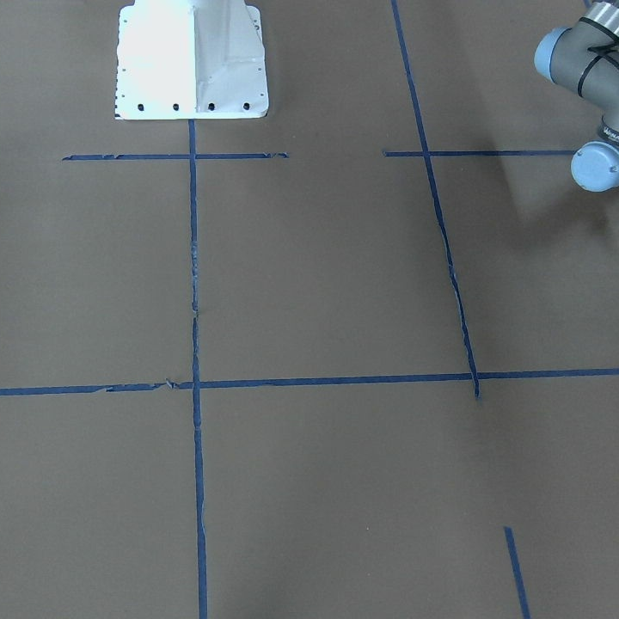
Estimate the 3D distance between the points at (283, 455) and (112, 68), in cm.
74.3
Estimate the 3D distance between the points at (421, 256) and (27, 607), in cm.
73.8
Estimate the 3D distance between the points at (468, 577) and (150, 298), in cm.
56.6
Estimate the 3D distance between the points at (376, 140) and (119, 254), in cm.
48.3
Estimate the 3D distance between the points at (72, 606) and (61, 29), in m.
0.972
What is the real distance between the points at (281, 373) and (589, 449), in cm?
43.5
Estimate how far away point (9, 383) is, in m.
0.822
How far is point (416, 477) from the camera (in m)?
0.798
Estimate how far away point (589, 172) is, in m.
0.888
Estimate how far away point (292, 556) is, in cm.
74.9
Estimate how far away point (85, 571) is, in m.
0.729
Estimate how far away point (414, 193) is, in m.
0.990
